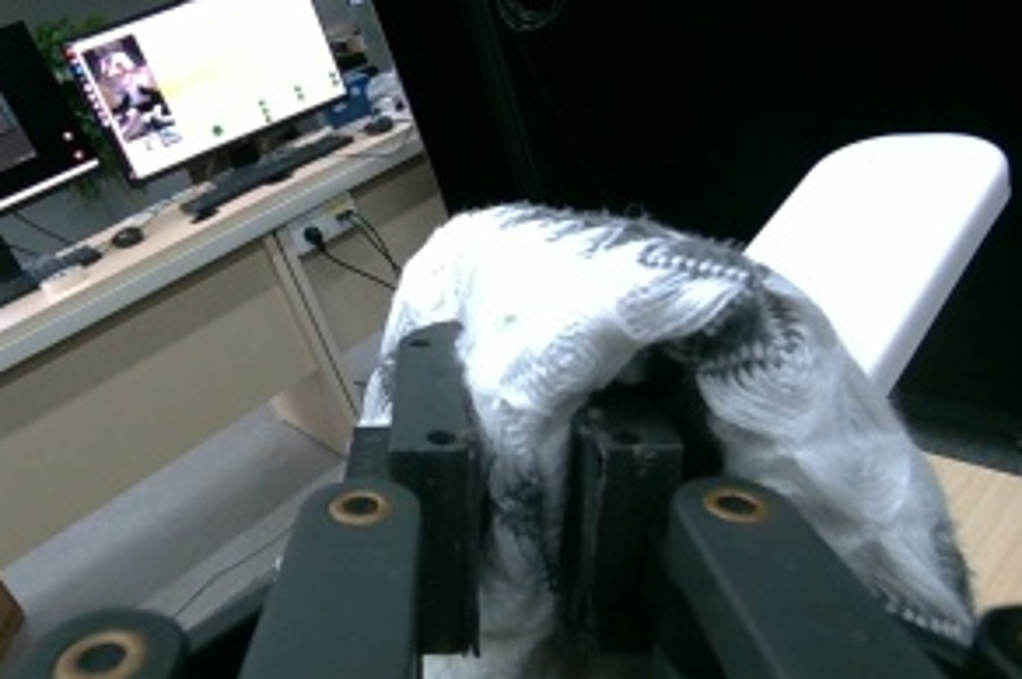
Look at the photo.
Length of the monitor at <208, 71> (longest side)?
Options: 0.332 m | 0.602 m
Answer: 0.602 m
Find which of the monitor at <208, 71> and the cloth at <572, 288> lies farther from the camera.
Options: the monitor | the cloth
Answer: the monitor
